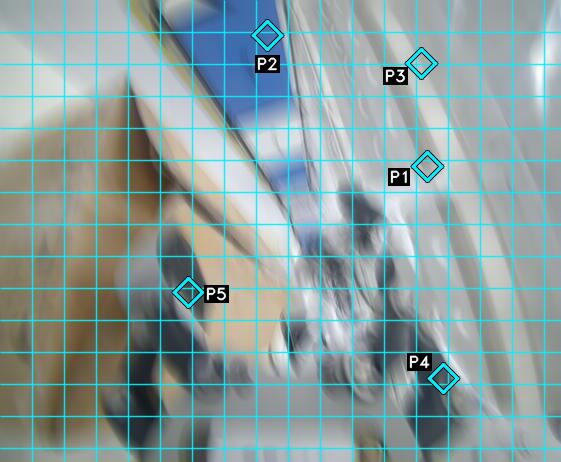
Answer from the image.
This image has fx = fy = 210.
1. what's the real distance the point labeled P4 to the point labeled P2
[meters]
2.71 metres
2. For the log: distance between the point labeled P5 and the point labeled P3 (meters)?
7.11 metres
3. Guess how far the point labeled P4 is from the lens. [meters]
0.06 metres
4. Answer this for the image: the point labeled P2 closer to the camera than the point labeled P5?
no
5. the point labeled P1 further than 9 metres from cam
no
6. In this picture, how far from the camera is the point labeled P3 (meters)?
4.81 metres
